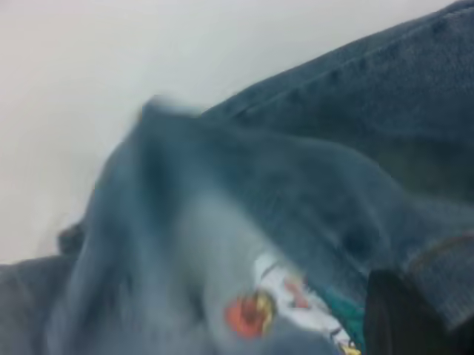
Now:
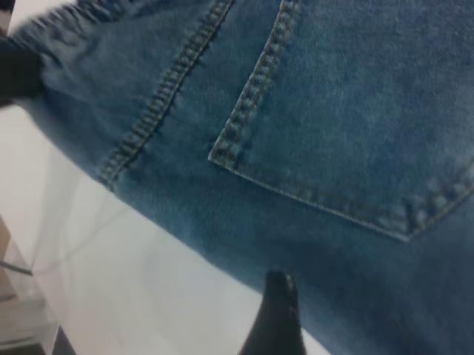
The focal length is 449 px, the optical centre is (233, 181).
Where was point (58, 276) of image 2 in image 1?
out of view
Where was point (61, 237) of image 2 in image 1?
out of view
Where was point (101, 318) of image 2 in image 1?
out of view
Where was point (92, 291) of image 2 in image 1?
out of view
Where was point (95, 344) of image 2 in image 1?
out of view
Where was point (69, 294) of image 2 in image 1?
out of view
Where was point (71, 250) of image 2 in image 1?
out of view
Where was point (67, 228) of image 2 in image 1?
out of view
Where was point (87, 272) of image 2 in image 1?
out of view
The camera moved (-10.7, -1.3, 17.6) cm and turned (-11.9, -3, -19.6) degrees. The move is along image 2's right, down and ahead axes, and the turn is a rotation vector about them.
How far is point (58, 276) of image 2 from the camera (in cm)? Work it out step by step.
Match in image 1: out of view, so can't triangulate
Estimated depth ~ 44.9 cm
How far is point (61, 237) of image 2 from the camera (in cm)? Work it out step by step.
Match in image 1: out of view, so can't triangulate
Estimated depth ~ 45.4 cm
